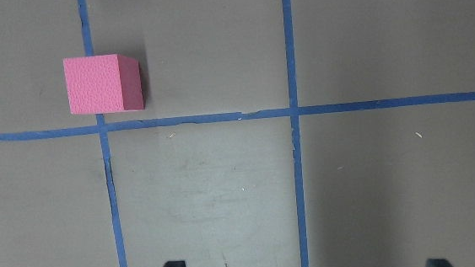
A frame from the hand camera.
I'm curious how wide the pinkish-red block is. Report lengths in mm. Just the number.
80

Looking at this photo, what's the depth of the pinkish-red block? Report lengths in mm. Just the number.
425

